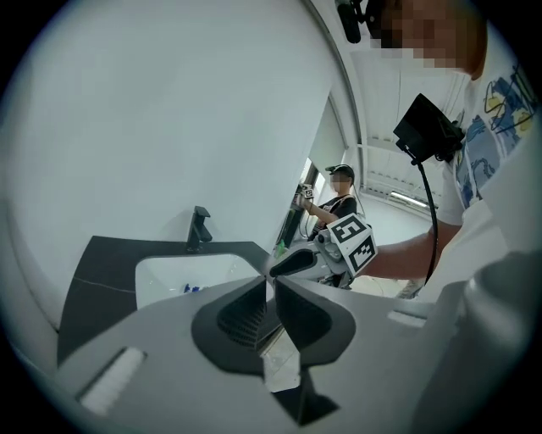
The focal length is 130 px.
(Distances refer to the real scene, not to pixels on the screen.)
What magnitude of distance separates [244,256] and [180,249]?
29.4 centimetres

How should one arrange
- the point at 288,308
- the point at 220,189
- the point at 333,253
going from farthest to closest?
the point at 220,189 → the point at 333,253 → the point at 288,308

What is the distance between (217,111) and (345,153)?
2.366 metres

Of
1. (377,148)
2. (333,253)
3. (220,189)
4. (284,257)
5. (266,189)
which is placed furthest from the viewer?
(377,148)

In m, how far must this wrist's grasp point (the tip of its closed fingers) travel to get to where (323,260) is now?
0.140

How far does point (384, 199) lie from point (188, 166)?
4.712 metres

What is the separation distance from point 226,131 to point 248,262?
59.2cm

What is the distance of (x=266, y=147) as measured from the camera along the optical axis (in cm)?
64.0

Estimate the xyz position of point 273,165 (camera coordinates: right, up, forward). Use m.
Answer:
(0.007, 0.293, 0.726)

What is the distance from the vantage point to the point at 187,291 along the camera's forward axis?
40.1 centimetres

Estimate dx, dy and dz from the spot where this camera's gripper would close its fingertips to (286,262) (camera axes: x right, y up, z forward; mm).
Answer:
(20, -42, 140)

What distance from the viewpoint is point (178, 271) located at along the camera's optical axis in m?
0.403

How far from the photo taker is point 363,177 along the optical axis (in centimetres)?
300.1

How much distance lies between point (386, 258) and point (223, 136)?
66.7cm

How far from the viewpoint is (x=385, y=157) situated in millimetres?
2028

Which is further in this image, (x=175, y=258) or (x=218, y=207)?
(x=218, y=207)

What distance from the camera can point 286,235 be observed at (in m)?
1.858

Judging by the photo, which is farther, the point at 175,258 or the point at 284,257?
the point at 175,258

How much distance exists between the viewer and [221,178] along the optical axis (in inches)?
21.01

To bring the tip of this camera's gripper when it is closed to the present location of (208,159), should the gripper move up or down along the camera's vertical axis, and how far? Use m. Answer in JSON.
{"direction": "up", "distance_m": 0.279}

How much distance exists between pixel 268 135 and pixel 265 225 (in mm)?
552

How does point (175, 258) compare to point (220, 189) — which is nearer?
point (175, 258)

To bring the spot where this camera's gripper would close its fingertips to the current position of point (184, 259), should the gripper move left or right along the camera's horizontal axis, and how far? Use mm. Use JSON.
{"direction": "left", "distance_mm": 351}

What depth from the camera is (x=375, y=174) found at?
2828 mm

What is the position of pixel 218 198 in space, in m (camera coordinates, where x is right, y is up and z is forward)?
(-0.248, 0.076, 0.560)

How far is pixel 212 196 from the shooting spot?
0.533 metres

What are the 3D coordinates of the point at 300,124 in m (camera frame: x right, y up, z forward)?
(0.184, 0.613, 0.744)
